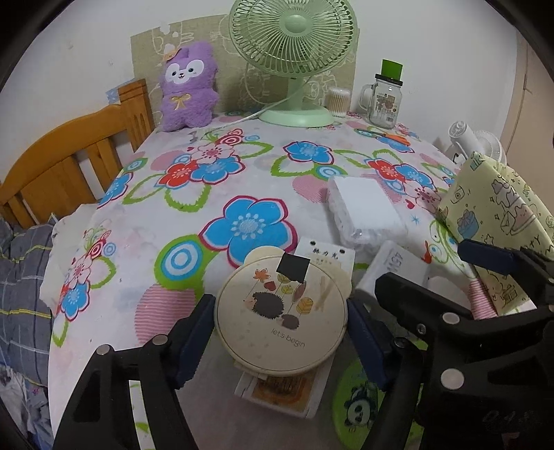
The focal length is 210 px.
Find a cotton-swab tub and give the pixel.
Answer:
(339, 100)

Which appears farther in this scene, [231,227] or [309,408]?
[231,227]

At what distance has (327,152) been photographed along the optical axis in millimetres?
301

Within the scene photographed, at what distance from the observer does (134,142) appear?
0.416 meters

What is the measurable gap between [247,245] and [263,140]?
227mm

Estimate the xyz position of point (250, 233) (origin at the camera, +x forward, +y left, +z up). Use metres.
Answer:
(0.186, 0.025, 0.007)

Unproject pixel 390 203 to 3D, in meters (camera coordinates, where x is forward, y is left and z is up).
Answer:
(0.177, -0.103, 0.036)

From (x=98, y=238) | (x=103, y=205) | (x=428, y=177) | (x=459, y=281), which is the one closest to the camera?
(x=459, y=281)

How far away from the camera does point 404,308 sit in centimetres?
7.4

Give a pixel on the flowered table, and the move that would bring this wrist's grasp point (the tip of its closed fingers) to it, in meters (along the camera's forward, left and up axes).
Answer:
(215, 194), offset (0.094, 0.070, 0.087)

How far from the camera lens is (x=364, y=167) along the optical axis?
27.8 cm

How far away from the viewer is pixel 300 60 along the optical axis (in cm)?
25.5

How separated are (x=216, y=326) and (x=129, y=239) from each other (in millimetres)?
150

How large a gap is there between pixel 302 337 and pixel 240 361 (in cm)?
3.3

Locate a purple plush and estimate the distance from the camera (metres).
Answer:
[187,87], 0.323 metres

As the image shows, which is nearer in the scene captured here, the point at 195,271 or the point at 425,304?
the point at 425,304

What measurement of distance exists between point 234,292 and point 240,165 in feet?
0.663

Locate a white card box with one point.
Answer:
(287, 391)

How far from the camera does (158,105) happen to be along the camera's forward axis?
1.312 feet

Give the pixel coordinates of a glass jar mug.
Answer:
[384,96]

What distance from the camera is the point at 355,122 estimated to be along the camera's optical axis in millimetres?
437

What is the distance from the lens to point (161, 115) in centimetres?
41.9

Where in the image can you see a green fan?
[293,52]
